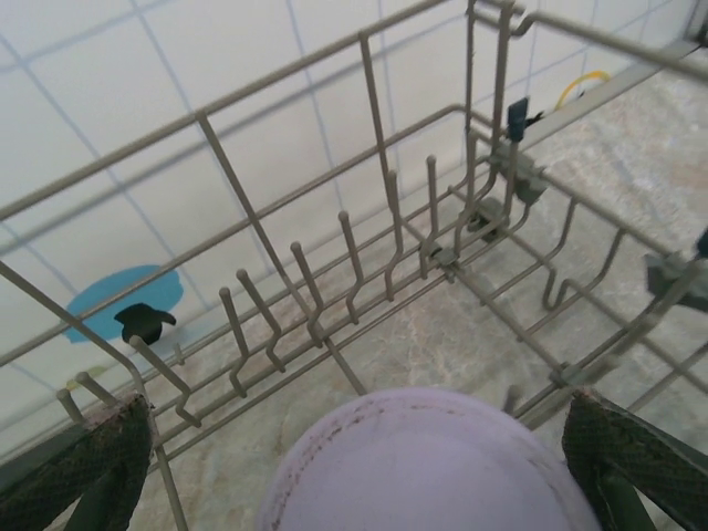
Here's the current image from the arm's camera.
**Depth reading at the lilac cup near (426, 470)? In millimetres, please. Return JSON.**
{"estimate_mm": 77}

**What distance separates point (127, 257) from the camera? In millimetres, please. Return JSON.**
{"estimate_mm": 300}

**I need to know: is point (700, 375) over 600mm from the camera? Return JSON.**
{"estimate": false}

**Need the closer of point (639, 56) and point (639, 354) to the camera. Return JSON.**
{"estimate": "point (639, 56)"}

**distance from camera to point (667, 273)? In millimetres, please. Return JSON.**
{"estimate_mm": 191}

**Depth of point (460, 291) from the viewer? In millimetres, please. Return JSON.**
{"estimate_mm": 303}

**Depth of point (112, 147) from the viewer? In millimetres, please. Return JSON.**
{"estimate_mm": 252}

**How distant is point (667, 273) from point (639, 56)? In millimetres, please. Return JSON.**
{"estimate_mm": 93}

